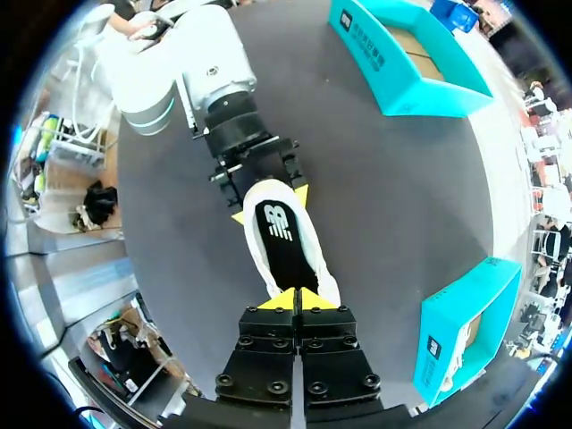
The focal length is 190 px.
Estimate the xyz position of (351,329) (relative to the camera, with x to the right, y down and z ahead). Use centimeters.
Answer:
(2.5, 5.1, 7.5)

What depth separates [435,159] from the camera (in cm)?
31.8

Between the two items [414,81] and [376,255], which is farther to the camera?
[376,255]

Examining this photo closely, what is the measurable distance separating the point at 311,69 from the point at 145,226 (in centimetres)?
49.3

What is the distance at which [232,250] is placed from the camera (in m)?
0.317

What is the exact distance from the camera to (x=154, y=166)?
0.306 metres

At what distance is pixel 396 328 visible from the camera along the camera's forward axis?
0.332m

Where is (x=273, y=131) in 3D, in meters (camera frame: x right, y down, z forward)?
(-0.046, -0.158, 0.310)

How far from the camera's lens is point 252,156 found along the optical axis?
23.2 cm

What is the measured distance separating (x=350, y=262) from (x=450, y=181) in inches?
11.79

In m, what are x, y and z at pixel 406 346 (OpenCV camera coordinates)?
(0.270, 0.318, 0.336)

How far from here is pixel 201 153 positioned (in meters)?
0.308

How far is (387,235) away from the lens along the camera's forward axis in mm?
323

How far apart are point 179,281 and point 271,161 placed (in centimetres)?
30.4

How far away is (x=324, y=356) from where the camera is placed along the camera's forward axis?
0.062 metres

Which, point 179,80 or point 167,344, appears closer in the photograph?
point 179,80

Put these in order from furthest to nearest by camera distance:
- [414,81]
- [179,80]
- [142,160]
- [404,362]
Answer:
[404,362]
[142,160]
[414,81]
[179,80]

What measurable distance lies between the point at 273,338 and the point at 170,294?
1.244 feet

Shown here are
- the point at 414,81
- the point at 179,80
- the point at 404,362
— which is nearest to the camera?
the point at 179,80

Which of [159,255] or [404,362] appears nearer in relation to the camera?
[159,255]

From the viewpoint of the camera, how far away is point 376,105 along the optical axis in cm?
31.0

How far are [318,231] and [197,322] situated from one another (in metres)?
0.325

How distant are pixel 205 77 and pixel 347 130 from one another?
25.5 cm
